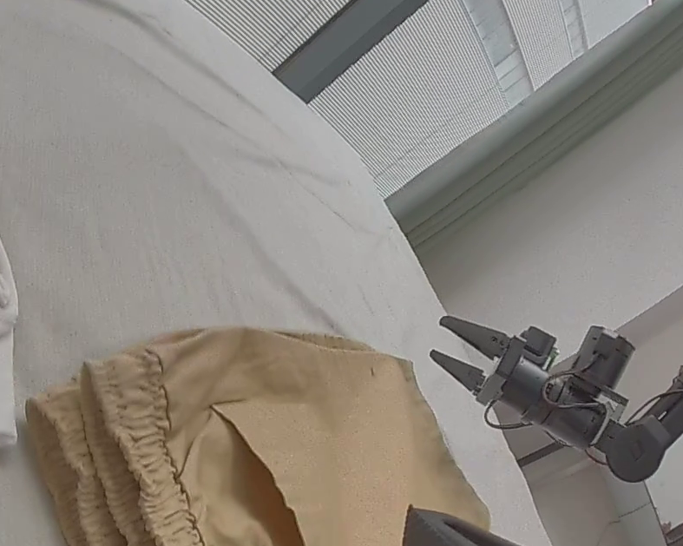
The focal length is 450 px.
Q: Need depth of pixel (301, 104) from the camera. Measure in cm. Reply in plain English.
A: By my estimate, pixel (301, 104) is 132.0 cm from the camera.
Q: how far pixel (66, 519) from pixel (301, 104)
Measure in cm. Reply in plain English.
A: The distance separating pixel (66, 519) and pixel (301, 104) is roughly 132.8 cm.
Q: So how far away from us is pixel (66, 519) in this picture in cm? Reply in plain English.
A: The distance from the camera to pixel (66, 519) comes out to 13.4 cm.
